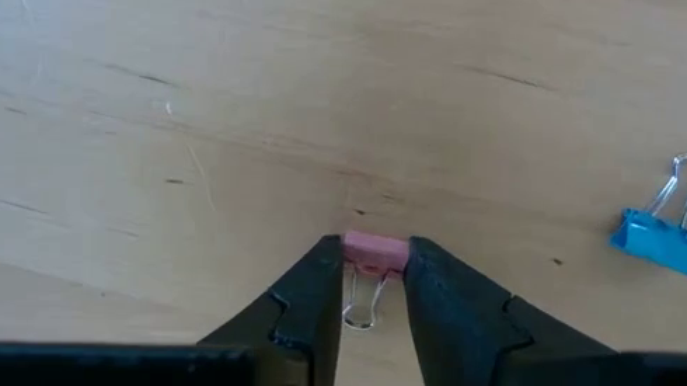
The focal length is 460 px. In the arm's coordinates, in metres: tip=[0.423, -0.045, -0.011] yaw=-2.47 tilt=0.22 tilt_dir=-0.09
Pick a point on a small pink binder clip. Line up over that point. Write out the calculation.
Small pink binder clip: pixel (373, 253)
Going straight down, the gripper lands at: (375, 255)
Offset right in the image ~ 0.000 m
Offset up in the image ~ 0.001 m
Image right, in the arm's axes = (cos(yaw), sin(yaw)) = (cos(-2.47), sin(-2.47)) = (-0.783, -0.622)
Image up, in the arm's axes = (-sin(yaw), cos(yaw)) = (0.622, -0.783)
Move = offset right * image right + offset up * image up = 0.000 * (-0.783, -0.622) + 0.001 * (0.622, -0.783) = (0.001, -0.001) m
Goal = tip + move = (0.423, -0.045) + (0.001, -0.001) = (0.424, -0.046) m
Distance to move = sqrt(0.001**2 + (-0.001)**2) = 0.001 m
Lined up before moving (within 0.02 m)? 0.001 < 0.02, so yes
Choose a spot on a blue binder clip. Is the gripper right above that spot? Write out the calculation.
Blue binder clip: pixel (661, 230)
Going straight down, the gripper lands at: (375, 255)
Offset right in the image ~ 0.060 m
Offset up in the image ~ 0.010 m
Image right, in the arm's axes = (cos(yaw), sin(yaw)) = (cos(-2.47), sin(-2.47)) = (-0.783, -0.622)
Image up, in the arm's axes = (-sin(yaw), cos(yaw)) = (0.622, -0.783)
Move = offset right * image right + offset up * image up = 0.060 * (-0.783, -0.622) + 0.010 * (0.622, -0.783) = (-0.041, -0.045) m
Goal = tip + move = (0.423, -0.045) + (-0.041, -0.045) = (0.382, -0.090) m
Distance to move = sqrt((-0.041)**2 + (-0.045)**2) = 0.061 m
Lined up (within 0.02 m)? 0.061 >= 0.02, so no
